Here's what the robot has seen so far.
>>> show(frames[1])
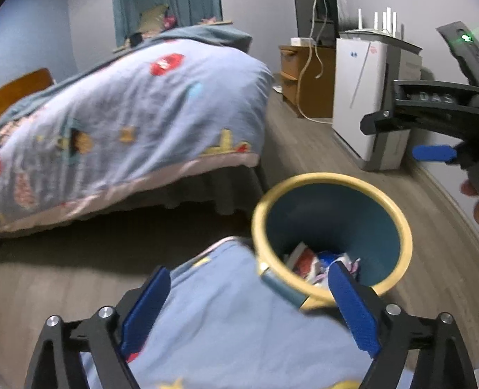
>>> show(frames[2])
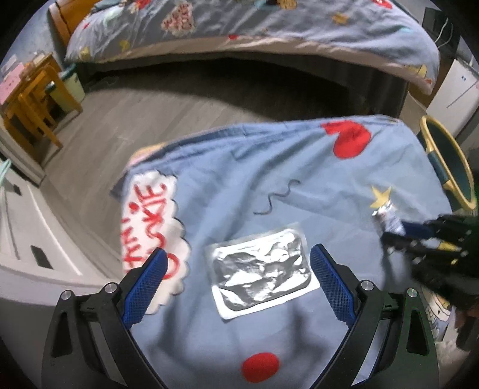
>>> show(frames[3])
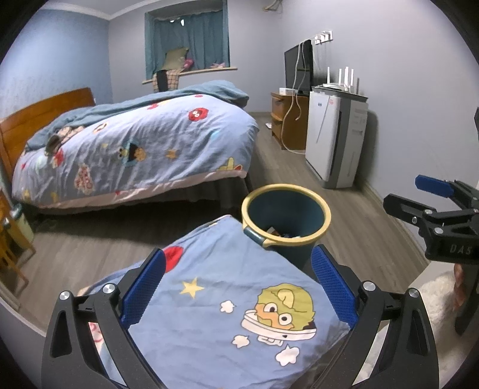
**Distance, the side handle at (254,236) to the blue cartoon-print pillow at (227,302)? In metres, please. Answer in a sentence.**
Going straight from the side handle at (254,236) to the blue cartoon-print pillow at (227,302) covers 0.179 m.

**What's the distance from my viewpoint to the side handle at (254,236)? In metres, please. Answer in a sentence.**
The range from the camera to the side handle at (254,236) is 0.450 m.

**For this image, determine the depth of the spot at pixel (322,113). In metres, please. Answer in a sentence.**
Looking through the camera, the spot at pixel (322,113) is about 0.932 m away.

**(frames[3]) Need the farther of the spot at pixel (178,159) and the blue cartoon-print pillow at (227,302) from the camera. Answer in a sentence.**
Checking the spot at pixel (178,159) against the blue cartoon-print pillow at (227,302), the farther from the camera turns out to be the spot at pixel (178,159).

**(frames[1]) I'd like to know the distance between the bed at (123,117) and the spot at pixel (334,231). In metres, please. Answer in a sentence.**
From the bed at (123,117) to the spot at pixel (334,231) it is 0.532 m.

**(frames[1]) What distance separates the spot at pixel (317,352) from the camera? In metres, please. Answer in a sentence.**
The camera sees the spot at pixel (317,352) at a depth of 0.186 m.

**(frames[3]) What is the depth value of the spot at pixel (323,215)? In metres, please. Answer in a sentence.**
Along the camera's viewing axis, the spot at pixel (323,215) is 0.510 m out.

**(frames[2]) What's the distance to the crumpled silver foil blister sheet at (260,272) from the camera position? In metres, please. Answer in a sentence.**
The range from the camera to the crumpled silver foil blister sheet at (260,272) is 0.149 m.

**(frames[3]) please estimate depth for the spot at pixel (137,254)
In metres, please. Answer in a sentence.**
The range from the camera to the spot at pixel (137,254) is 0.702 m.

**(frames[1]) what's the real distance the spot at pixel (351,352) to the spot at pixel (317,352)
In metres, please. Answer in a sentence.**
Going straight from the spot at pixel (351,352) to the spot at pixel (317,352) covers 0.042 m.

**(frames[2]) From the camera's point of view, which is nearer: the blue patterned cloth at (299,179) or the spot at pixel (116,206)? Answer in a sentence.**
Measured from the camera, the closer of the blue patterned cloth at (299,179) and the spot at pixel (116,206) is the blue patterned cloth at (299,179).

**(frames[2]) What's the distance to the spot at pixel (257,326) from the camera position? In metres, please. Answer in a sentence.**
The spot at pixel (257,326) appears at a camera distance of 0.134 m.

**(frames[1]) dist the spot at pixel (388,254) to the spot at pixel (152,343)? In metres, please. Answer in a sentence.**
The distance of the spot at pixel (388,254) from the spot at pixel (152,343) is about 0.396 m.

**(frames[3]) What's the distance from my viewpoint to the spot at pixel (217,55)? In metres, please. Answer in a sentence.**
The depth at the spot at pixel (217,55) is 2.704 m.

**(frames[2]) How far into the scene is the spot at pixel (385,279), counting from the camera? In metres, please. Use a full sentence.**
The distance from the camera to the spot at pixel (385,279) comes out to 0.146 m.

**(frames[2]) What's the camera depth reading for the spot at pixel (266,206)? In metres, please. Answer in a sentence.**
From where the picture was taken, the spot at pixel (266,206) is about 0.183 m away.

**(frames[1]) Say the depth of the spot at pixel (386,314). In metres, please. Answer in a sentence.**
Measured from the camera, the spot at pixel (386,314) is 0.058 m away.

